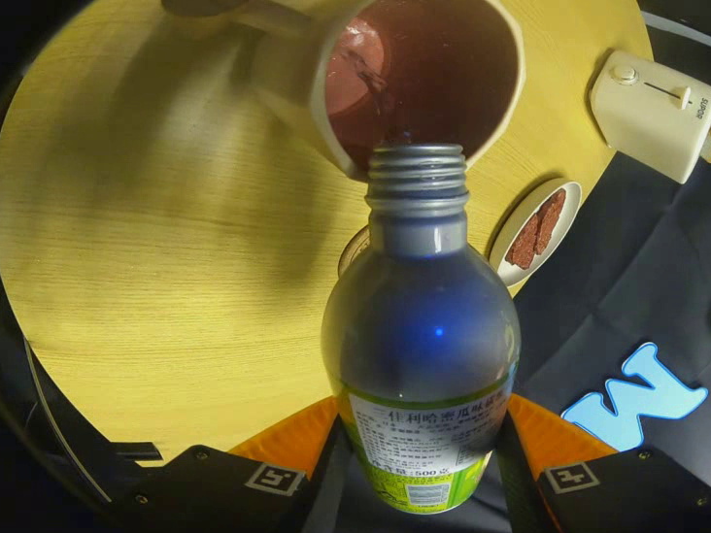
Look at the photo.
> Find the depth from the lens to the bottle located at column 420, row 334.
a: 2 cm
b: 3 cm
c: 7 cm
c
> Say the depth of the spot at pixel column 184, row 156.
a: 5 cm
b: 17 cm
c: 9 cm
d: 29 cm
b
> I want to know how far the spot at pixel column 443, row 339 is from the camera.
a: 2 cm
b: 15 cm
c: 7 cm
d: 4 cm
c
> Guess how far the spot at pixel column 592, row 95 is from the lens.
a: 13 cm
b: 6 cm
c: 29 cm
c
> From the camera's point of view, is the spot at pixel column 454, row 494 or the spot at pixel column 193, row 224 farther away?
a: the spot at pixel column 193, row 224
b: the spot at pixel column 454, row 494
a
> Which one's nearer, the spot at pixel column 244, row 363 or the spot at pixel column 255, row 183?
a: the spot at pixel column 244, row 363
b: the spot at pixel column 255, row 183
b
